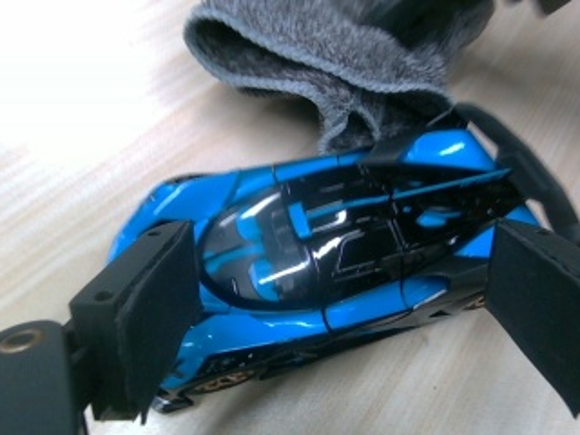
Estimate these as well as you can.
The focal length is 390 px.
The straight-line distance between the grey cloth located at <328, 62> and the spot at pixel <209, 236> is 9.3 centimeters.
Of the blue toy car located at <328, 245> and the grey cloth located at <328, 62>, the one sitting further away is the grey cloth.
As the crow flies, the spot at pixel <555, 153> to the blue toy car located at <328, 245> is 14.3 centimeters.
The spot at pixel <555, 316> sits 6.8 centimeters from the camera.
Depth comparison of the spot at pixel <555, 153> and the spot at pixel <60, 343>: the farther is the spot at pixel <555, 153>.
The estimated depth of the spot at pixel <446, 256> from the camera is 12.2 centimeters.
